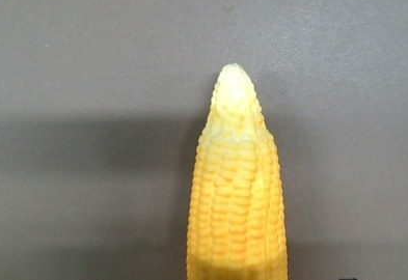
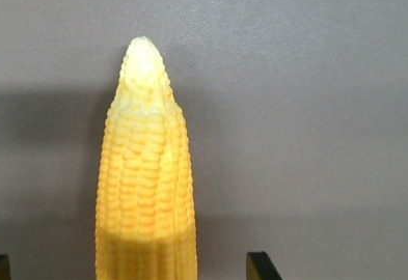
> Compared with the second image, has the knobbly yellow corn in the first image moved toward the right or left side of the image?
Right.
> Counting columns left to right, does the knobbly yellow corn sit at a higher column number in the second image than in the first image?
No.
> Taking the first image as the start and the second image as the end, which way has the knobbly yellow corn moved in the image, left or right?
Left.
